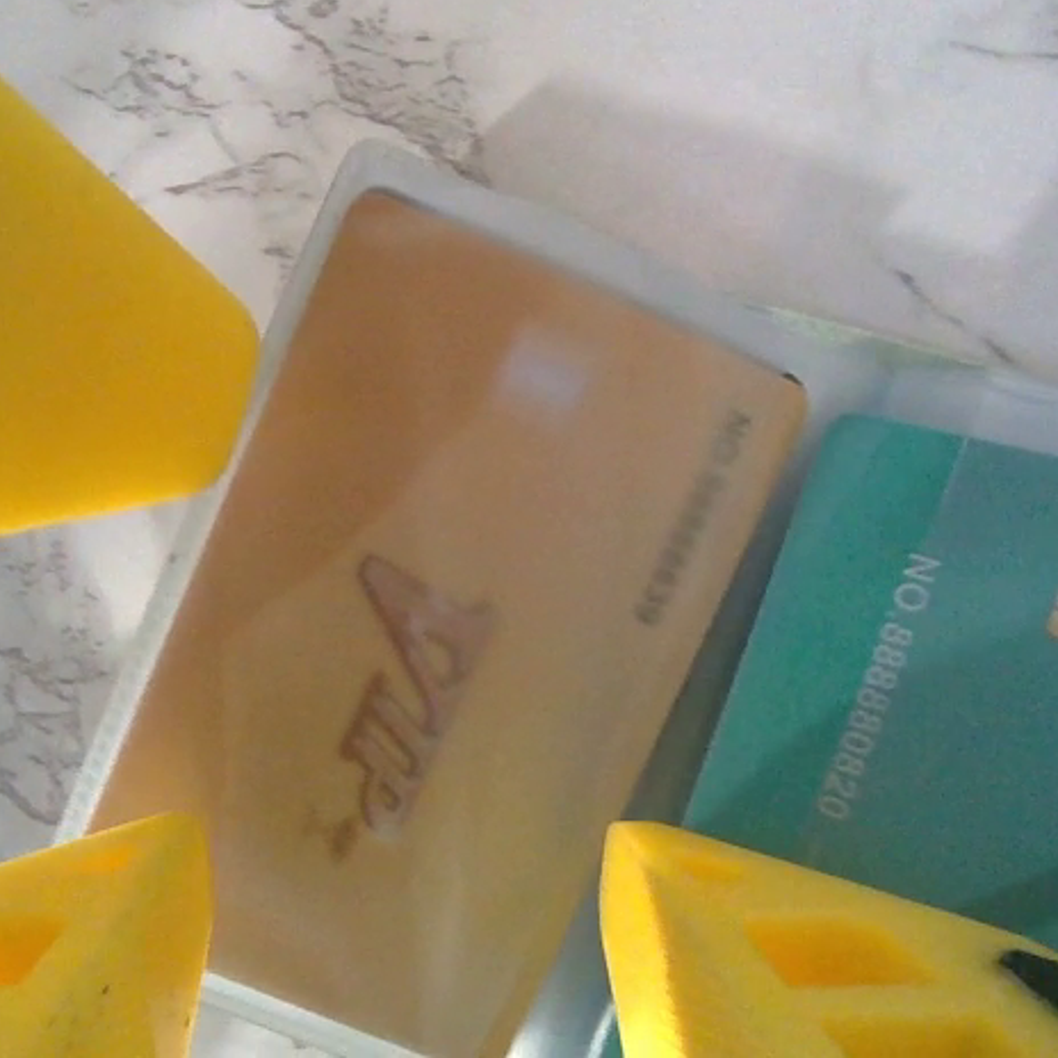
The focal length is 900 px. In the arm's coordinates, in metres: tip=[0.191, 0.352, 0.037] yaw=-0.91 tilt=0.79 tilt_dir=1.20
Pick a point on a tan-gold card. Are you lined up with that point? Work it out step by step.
Tan-gold card: at (448, 717)
Spot straight below the gripper: (406, 864)
Gap right in the picture ≈ 0.008 m
Gap up in the picture ≈ 0.015 m
Picture right, in the arm's axes = (cos(yaw), sin(yaw)) = (cos(-0.91), sin(-0.91)) = (0.614, -0.790)
Picture up, in the arm's axes = (-sin(yaw), cos(yaw)) = (0.790, 0.614)
Move = gap right · picture right + gap up · picture up = 0.008 · (0.614, -0.790) + 0.015 · (0.790, 0.614) = (0.017, 0.003) m
New position = tip + move = (0.191, 0.352) + (0.017, 0.003) = (0.208, 0.355) m
Distance to move = √(0.017² + 0.003²) = 0.017 m
Lined up (within 0.02 m)? 0.017 < 0.02, so yes
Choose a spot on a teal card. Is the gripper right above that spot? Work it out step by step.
Teal card: at (949, 694)
Spot straight below the gripper: (406, 864)
Gap right in the picture ≈ 0.051 m
Gap up in the picture ≈ 0.017 m
Picture right, in the arm's axes = (cos(yaw), sin(yaw)) = (cos(-0.91), sin(-0.91)) = (0.614, -0.790)
Picture up, in the arm's axes = (-sin(yaw), cos(yaw)) = (0.790, 0.614)
Move = gap right · picture right + gap up · picture up = 0.051 · (0.614, -0.790) + 0.017 · (0.790, 0.614) = (0.045, -0.030) m
New position = tip + move = (0.191, 0.352) + (0.045, -0.030) = (0.236, 0.322) m
Distance to move = √(0.045² + (-0.030)²) = 0.054 m
Lined up (within 0.02 m)? 0.054 ≥ 0.02, so no
